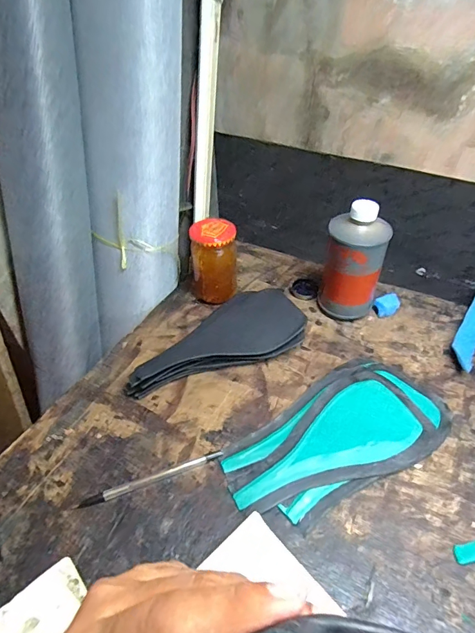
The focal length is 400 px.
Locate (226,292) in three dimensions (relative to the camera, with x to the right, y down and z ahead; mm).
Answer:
(-16, -34, 572)

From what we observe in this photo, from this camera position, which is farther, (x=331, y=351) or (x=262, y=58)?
(x=262, y=58)

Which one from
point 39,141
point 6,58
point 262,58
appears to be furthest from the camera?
point 262,58

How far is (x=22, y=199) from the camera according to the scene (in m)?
0.483

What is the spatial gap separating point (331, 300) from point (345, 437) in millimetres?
193

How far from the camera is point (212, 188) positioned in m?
0.646

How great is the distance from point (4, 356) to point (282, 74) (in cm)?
56.6

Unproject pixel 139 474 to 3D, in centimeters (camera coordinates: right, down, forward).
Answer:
(-9.6, 15.5, 39.7)

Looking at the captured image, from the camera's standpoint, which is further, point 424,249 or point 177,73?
point 424,249

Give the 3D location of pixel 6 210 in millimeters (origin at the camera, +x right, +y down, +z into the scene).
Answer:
(-289, -132, 504)

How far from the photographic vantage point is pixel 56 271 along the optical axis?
1.734ft

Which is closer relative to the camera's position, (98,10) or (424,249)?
(98,10)

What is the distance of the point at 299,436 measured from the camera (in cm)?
41.3

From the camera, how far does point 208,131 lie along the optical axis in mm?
576

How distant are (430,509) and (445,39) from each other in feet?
1.631

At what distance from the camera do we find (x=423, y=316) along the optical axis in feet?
1.822

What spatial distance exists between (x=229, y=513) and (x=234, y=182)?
21.12 inches

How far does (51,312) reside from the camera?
1.804 feet

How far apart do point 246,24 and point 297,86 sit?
0.350 feet

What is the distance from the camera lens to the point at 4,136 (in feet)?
1.502

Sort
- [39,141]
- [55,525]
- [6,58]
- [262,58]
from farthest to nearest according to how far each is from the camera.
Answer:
1. [262,58]
2. [39,141]
3. [6,58]
4. [55,525]

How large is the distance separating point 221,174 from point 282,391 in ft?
1.390

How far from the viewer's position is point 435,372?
0.483 meters
